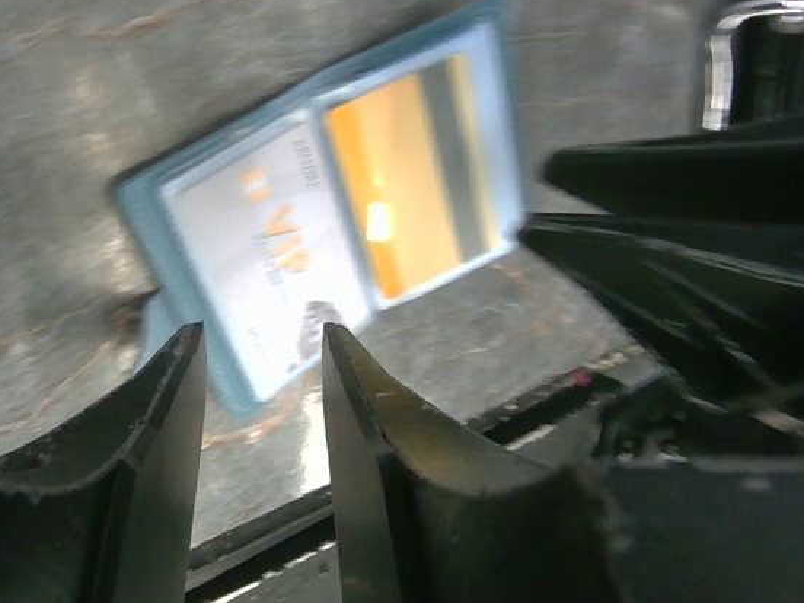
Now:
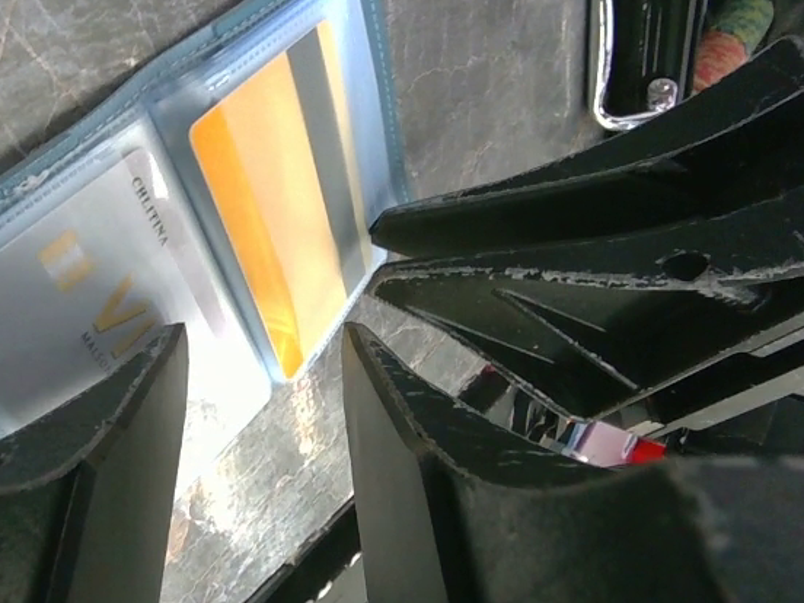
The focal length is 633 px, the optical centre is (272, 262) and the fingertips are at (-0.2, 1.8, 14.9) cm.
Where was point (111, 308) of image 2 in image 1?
[275, 222]
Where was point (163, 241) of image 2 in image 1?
[312, 185]
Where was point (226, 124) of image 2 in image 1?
[356, 115]
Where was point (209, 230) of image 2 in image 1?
[341, 184]
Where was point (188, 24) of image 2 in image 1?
[347, 50]
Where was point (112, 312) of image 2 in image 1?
[276, 225]
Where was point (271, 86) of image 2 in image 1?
[396, 95]
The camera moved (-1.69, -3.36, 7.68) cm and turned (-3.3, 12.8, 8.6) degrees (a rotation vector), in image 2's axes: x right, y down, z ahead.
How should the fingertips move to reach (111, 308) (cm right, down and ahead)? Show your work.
Match in image 1: (275, 222)
Lens distortion: small
Corrected for the turn = (275, 222) rotated by (3.3, -12.8, -8.6) degrees = (122, 195)
Shift in y = 195 - 308 = -113 px
Pixels from centre = 195 - 262 = -67 px
Depth = (focal length · move down - pixels from centre · move ahead) / shift = (633 · (-3.36) - (-67) · 7.68) / (-113) = (-2126.88 - (-514.56)) / (-113) = -1612.32 / (-113) = 14.3 cm
Right of the camera = (x - centre x) · depth / focal length = (111 - 272) · 14.3 / 633 = -3.6 cm
Down from the camera = (y - centre y) · depth / focal length = (308 - 262) · 14.3 / 633 = 1.0 cm
From the fingertips = (right, down, depth) - fingertips = (-3.6, 1.0, 14.3) - (-0.2, 1.8, 14.9) = (-3.4, -0.8, -0.6) cm
If I closed now, would that point be between the fingertips? maybe
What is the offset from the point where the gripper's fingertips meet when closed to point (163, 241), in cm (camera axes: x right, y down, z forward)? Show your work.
Match in image 1: (312, 185)
Lens distortion: small
Corrected for the turn = (312, 185) rotated by (3.3, -12.8, -8.6) degrees = (155, 152)
Shift in y = 152 - 241 = -89 px
Pixels from centre = 152 - 262 = -110 px
Depth = (focal length · move down - pixels from centre · move ahead) / shift = (633 · (-3.36) - (-110) · 7.68) / (-89) = (-2126.88 - (-844.8)) / (-89) = -1282.08 / (-89) = 14.4 cm
Right of the camera = (x - centre x) · depth / focal length = (163 - 272) · 14.4 / 633 = -2.5 cm
Down from the camera = (y - centre y) · depth / focal length = (241 - 262) · 14.4 / 633 = -0.5 cm
From the fingertips = (right, down, depth) - fingertips = (-2.5, -0.5, 14.4) - (-0.2, 1.8, 14.9) = (-2.3, -2.3, -0.5) cm
If I closed now, would that point be between the fingertips? no
